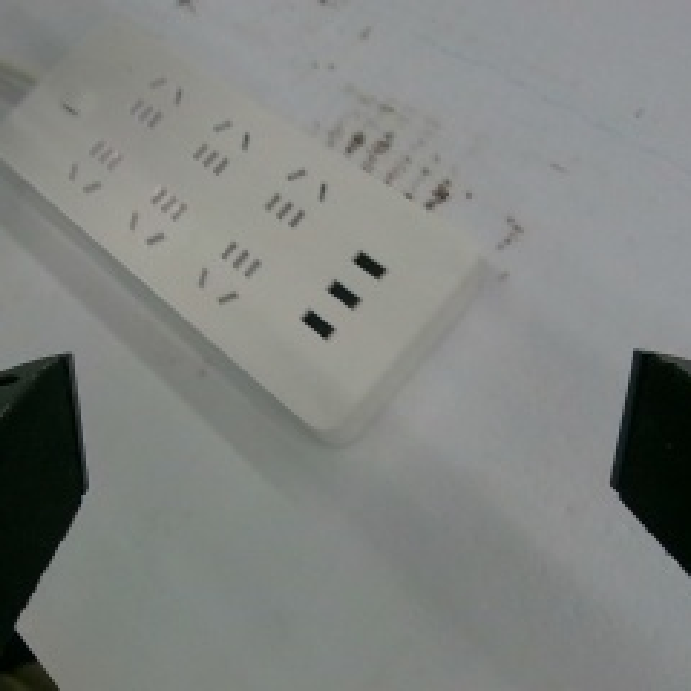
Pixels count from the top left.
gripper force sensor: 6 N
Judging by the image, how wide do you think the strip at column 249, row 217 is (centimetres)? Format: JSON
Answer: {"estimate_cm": 8.5}
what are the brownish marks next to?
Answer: they're on the pale surface right beside the long edge of the power strip.
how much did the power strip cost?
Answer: can't tell the price from a photo.
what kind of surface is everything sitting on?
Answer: a plain whitish surface with some stains
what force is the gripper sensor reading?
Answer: 6 N
